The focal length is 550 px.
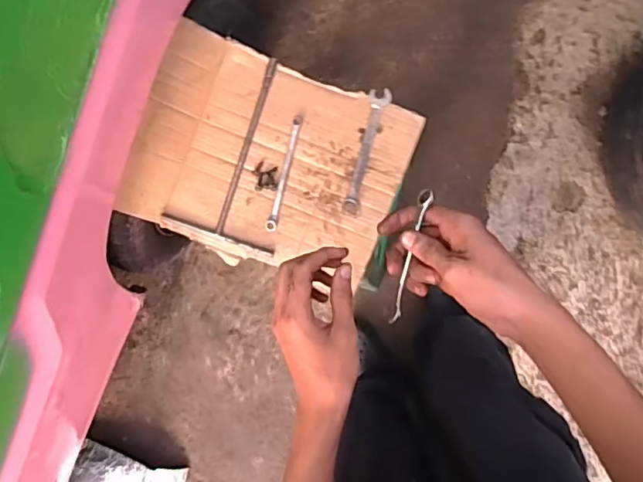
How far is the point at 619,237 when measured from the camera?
1.297 m

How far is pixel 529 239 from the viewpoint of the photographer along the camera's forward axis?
1.330 metres

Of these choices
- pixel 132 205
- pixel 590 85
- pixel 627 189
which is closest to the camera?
pixel 132 205

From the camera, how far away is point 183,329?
1.374m

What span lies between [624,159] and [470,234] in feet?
2.944

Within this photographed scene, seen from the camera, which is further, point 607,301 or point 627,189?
point 607,301

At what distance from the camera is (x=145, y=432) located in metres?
1.374

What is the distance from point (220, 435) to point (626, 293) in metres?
1.036

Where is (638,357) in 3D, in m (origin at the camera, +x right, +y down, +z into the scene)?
(0.754, 0.276, 1.318)

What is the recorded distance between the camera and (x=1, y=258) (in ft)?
1.874

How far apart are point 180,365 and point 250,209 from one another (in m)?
0.649

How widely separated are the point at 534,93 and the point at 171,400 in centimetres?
115.0

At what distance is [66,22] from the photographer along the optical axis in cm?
53.7

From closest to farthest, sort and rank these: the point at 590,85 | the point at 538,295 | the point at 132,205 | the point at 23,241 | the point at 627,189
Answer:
1. the point at 538,295
2. the point at 23,241
3. the point at 132,205
4. the point at 627,189
5. the point at 590,85

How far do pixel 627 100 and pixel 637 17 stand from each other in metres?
0.256

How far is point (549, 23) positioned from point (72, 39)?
3.624 ft

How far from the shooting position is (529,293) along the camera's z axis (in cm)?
41.0

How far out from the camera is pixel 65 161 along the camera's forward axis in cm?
62.0

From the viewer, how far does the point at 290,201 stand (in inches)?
35.04

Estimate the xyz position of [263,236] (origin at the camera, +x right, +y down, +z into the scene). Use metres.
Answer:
(-0.094, -0.007, 0.894)

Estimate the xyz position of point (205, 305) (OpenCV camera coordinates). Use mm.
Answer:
(-286, 160, 1373)

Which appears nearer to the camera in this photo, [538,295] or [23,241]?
[538,295]
